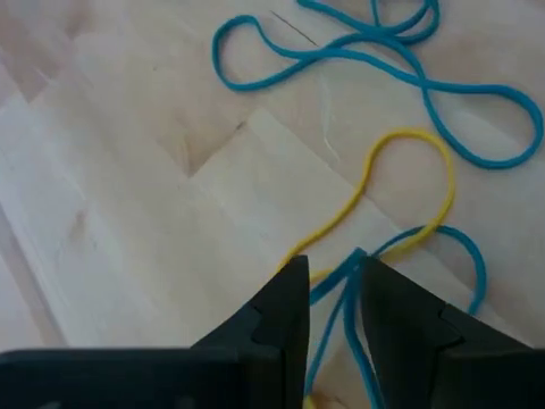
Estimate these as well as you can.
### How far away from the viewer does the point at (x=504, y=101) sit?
Approximately 11.7 centimeters.

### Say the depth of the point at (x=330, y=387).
It's 11.5 centimeters away.

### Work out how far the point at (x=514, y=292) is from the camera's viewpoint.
10.2 centimeters or so.

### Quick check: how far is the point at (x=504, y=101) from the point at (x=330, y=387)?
I'd say 11.0 centimeters.

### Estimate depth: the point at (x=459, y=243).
Roughly 11.1 centimeters from the viewpoint.

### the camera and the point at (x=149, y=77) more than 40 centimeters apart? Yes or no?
no

